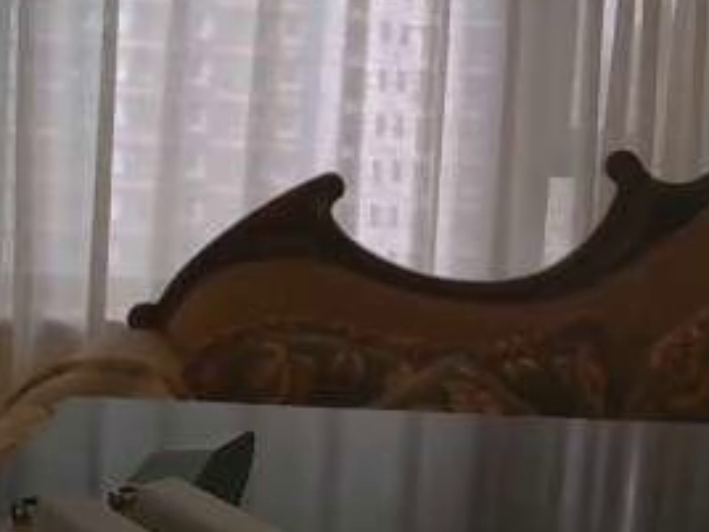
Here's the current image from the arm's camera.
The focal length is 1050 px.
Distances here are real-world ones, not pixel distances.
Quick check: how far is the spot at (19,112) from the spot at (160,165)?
0.34 m
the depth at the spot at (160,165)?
2.50 m
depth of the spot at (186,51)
2.47 m
